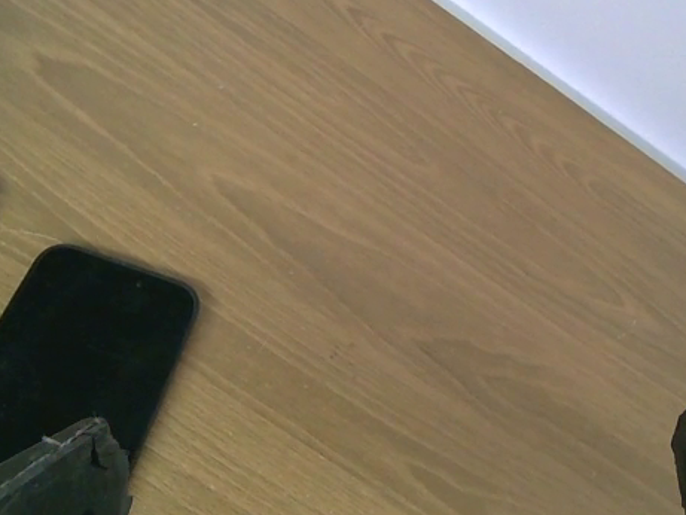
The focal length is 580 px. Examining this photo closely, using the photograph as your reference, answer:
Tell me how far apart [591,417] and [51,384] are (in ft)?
0.87

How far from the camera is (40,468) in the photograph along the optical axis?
76mm

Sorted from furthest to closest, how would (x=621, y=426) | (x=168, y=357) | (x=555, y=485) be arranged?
1. (x=621, y=426)
2. (x=555, y=485)
3. (x=168, y=357)

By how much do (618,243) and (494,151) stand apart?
0.339 feet

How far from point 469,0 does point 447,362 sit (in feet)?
0.96

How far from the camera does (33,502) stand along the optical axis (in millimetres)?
74

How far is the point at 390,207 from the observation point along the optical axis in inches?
13.14

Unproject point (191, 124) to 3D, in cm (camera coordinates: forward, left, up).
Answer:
(32.0, 8.1, 7.2)

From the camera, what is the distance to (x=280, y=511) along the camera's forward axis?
252 millimetres

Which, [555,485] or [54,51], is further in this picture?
[54,51]

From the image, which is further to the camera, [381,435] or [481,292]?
[481,292]

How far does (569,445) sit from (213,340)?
192mm

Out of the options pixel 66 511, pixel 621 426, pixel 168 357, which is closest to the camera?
pixel 66 511

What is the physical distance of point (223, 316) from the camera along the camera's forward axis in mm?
281

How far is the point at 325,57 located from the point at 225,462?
0.24 m

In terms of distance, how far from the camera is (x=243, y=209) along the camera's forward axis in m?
0.31

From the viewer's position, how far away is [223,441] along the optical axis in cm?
25.8

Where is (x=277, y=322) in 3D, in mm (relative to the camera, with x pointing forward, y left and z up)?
(287, 31, -31)

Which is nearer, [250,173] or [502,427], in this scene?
[502,427]

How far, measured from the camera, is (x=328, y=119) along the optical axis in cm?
34.7

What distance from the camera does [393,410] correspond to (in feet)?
0.93

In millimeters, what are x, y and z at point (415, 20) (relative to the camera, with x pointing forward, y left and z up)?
(408, -52, 169)

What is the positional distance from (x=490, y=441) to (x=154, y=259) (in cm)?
18.7
